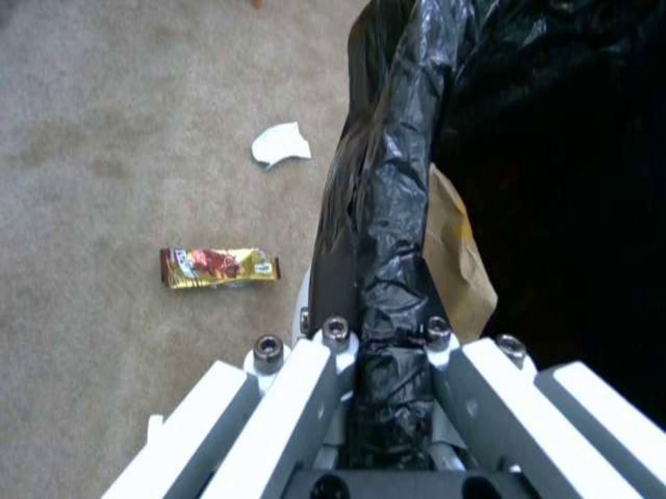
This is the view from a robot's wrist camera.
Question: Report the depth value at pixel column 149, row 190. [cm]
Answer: 60.8

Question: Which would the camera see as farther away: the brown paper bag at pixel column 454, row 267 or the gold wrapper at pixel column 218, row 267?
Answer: gold wrapper

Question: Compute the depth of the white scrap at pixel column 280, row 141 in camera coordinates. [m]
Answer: 0.766

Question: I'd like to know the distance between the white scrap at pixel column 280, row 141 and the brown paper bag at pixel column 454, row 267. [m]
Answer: 0.629

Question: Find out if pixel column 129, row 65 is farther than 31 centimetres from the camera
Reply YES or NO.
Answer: YES

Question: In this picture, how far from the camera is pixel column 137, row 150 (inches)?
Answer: 24.8

